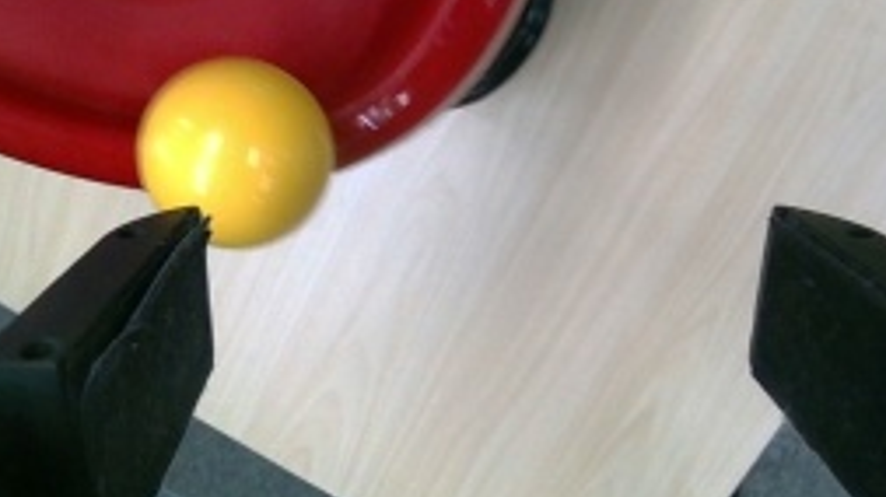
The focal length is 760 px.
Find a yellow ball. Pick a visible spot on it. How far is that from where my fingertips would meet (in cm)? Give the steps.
Where the fingertips would meet: pixel (472, 253), depth ≈ 11.4 cm
Yellow ball: pixel (236, 148), depth ≈ 11.6 cm
Forward = object depth - fingertip depth = 11.6 - 11.4 = 0.2 cm
Right of the fingertips ≈ -3.6 cm
Down from the fingertips ≈ -1.6 cm
Distance = sqrt(forward^2 + right^2 + down^2) = sqrt(0.2^2 + (-3.6)^2 + (-1.6)^2) = 3.9 cm
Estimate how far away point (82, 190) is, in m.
0.509
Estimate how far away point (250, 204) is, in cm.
11.9
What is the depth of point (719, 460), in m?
0.467
